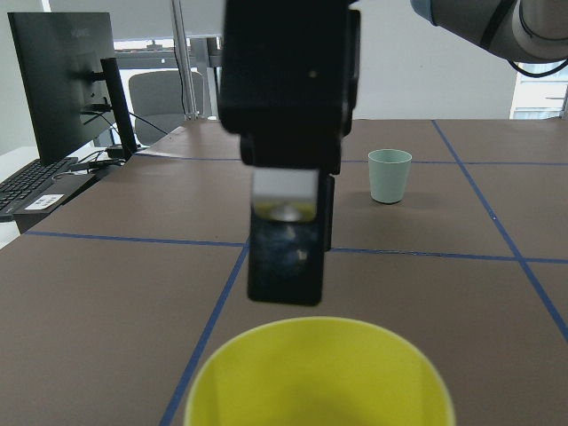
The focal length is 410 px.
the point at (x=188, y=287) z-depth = 55.3 cm.
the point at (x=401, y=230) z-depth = 67.1 cm.
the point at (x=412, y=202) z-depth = 76.1 cm.
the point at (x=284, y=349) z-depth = 20.4 cm.
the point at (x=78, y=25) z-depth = 103.6 cm.
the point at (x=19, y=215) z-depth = 86.4 cm.
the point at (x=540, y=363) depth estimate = 41.7 cm.
